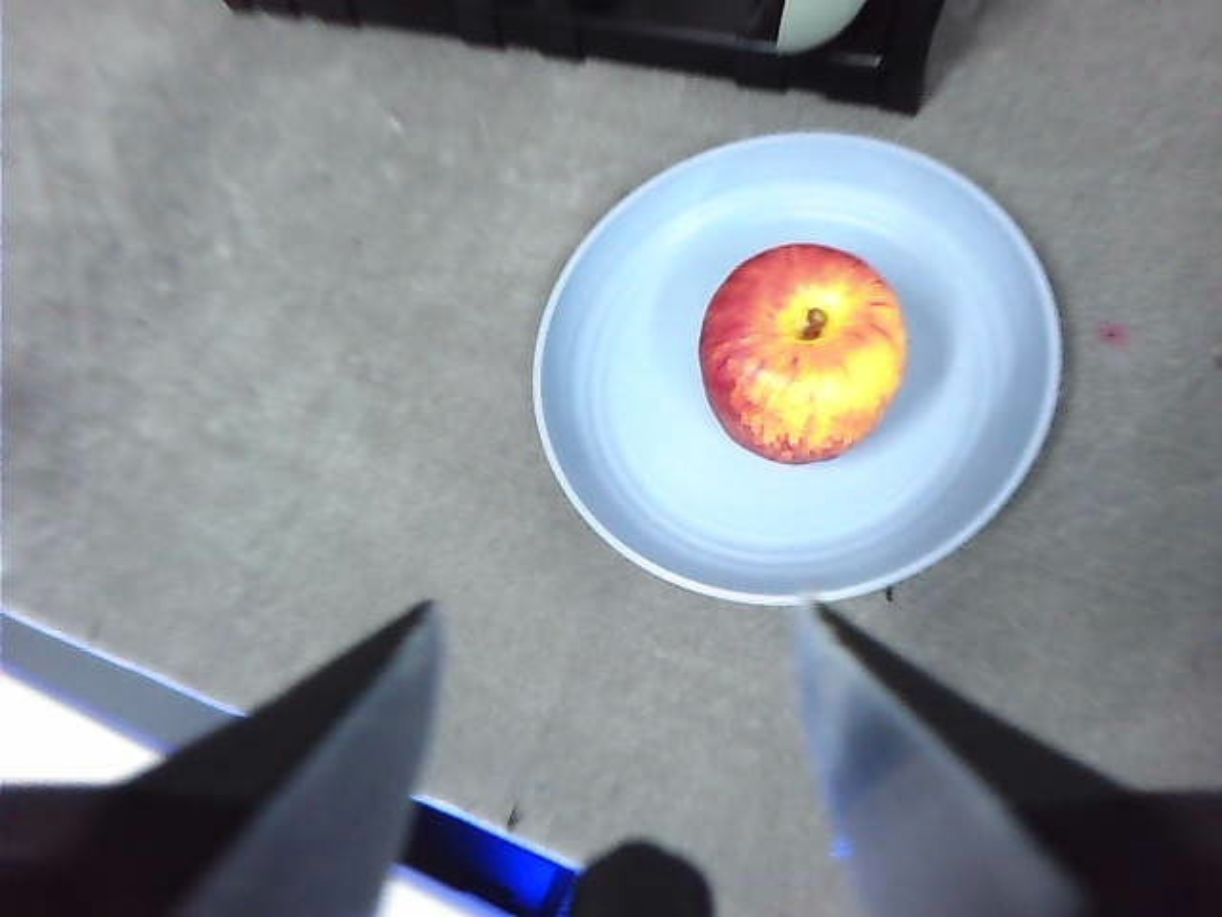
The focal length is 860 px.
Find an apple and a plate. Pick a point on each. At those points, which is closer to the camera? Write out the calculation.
Apple: at (804, 339), depth ≈ 29.0 cm
Plate: at (728, 524), depth ≈ 34.0 cm
Compare the depths: 29.0 < 34.0
Closer to the camera: apple
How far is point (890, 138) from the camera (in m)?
0.381
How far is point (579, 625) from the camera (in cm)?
34.1
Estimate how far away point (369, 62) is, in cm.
47.0
